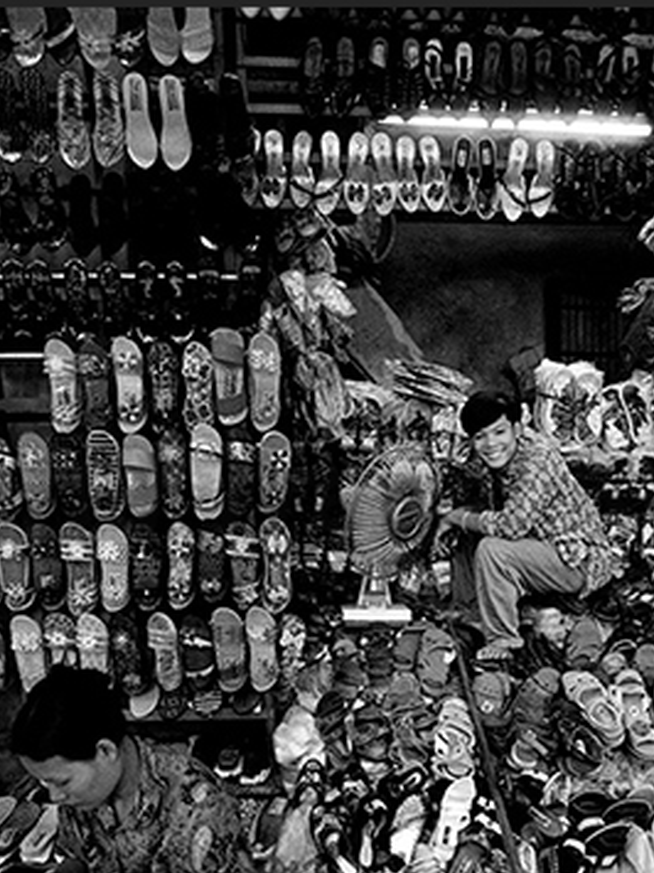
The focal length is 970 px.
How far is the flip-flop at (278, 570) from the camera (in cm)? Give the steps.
Edges: (274, 516), (279, 612)
Actual span ~ 35.5 cm
Span in the image = sqrt((279 - 274)**2 + (612 - 516)**2) = 96 px
Distance = focal length * actual span / span in the image = 970 * 35.5 / 96 = 358.7 cm
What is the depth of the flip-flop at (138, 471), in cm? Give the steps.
Edges: (137, 433), (145, 518)
Actual span ~ 30.6 cm
Span in the image = sqrt((145 - 137)**2 + (518 - 433)**2) = 85 px
Distance = focal length * actual span / span in the image = 970 * 30.6 / 85 = 349.2 cm
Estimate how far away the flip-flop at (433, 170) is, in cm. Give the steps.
Edges: (431, 136), (435, 212)
Actual span ~ 30.3 cm
Span in the image = sqrt((435 - 431)**2 + (212 - 136)**2) = 76 px
Distance = focal length * actual span / span in the image = 970 * 30.3 / 76 = 386.7 cm
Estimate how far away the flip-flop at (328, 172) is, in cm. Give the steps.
Edges: (332, 130), (325, 215)
Actual span ~ 32.8 cm
Span in the image = sqrt((332 - 325)**2 + (215 - 130)**2) = 85 px
Distance = focal length * actual span / span in the image = 970 * 32.8 / 85 = 374.3 cm
